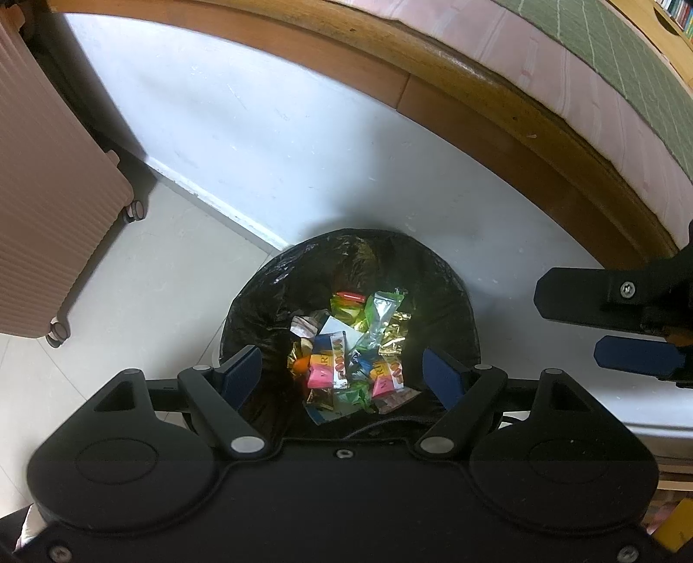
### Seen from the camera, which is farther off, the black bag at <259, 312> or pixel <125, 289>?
Pixel <125, 289>

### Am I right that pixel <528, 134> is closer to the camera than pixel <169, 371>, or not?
Yes

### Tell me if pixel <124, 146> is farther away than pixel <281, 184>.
Yes

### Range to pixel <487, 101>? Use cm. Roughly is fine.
13 centimetres

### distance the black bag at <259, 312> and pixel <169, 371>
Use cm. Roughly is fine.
45 centimetres

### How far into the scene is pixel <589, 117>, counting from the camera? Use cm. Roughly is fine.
11 centimetres

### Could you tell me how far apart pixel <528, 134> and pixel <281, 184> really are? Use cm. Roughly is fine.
34 centimetres

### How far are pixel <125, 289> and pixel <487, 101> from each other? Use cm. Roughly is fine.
83 centimetres

